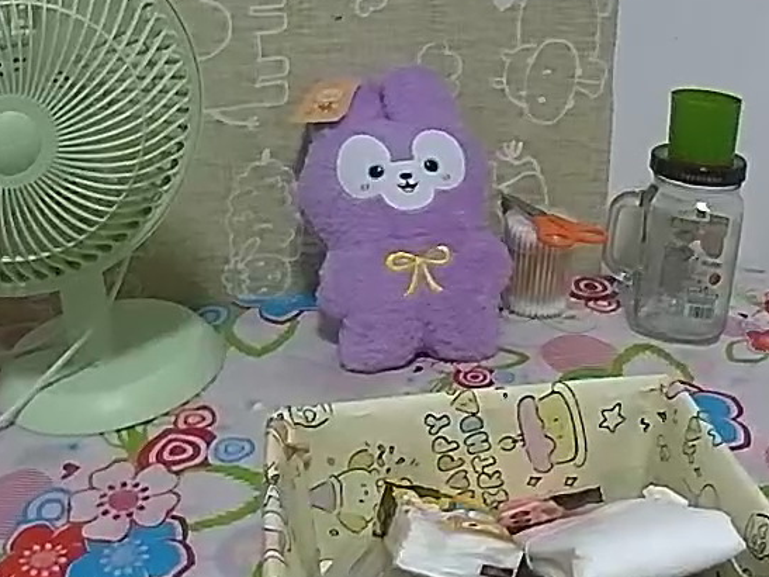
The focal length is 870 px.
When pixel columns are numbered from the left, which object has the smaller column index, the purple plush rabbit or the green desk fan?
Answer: The green desk fan.
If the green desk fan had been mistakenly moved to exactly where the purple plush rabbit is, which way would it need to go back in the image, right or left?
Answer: Left.
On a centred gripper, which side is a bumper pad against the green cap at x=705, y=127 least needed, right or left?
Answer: Left.
